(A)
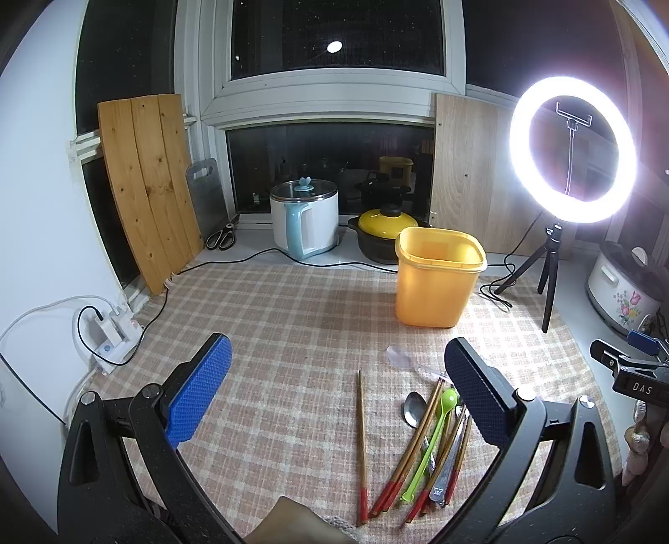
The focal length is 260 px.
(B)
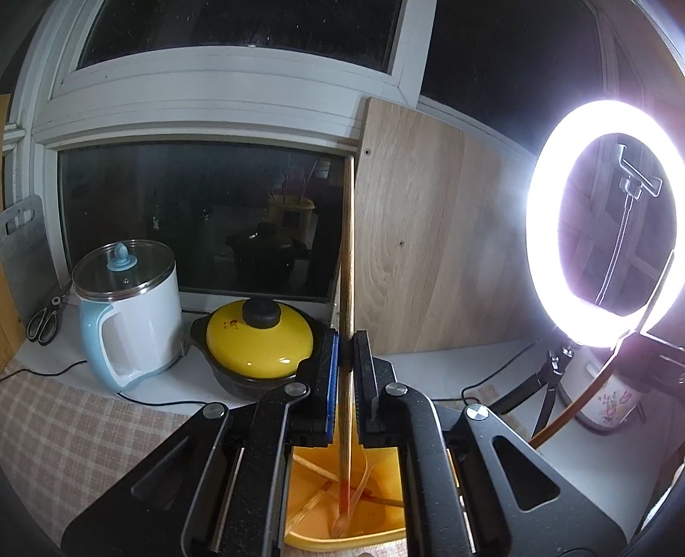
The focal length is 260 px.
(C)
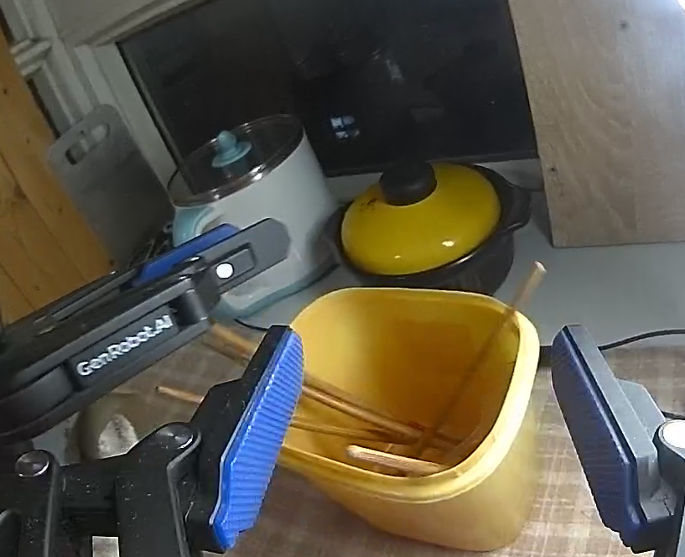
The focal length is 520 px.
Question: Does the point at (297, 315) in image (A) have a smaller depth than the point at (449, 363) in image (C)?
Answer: No.

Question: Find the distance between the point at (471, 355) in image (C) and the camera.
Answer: 0.28 meters.

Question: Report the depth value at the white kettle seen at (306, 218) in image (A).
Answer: 0.55 meters.

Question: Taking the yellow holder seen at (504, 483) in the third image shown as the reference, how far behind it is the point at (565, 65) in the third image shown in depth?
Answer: 0.13 meters.

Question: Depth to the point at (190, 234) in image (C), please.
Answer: 0.49 meters.

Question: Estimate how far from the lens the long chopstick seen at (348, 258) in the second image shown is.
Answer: 0.14 meters.

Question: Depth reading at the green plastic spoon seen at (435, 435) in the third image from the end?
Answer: 0.25 meters.

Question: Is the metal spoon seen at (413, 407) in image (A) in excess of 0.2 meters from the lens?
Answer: Yes.

